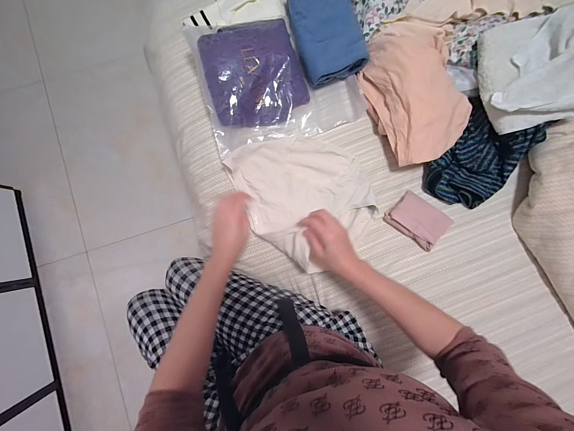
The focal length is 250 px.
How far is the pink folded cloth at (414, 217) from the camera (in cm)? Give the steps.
Endpoints: (395, 203), (441, 236)
Real size: about 13.4 cm
Apparent size = sqrt((441 - 395)^2 + (236 - 203)^2) = 57 px
Depth = focal length * real size / apparent size = 250 * 13.4 / 57 = 58.8 cm
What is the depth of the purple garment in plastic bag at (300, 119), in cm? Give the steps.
Endpoints: (210, 122), (356, 79)
Real size: about 35.4 cm
Apparent size = sqrt((356 - 210)^2 + (122 - 79)^2) = 152 px
Depth = focal length * real size / apparent size = 250 * 35.4 / 152 = 58.2 cm
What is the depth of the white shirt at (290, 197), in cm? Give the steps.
Endpoints: (261, 141), (318, 272)
Real size: about 32.5 cm
Apparent size = sqrt((318 - 261)^2 + (272 - 141)^2) = 143 px
Depth = focal length * real size / apparent size = 250 * 32.5 / 143 = 56.8 cm
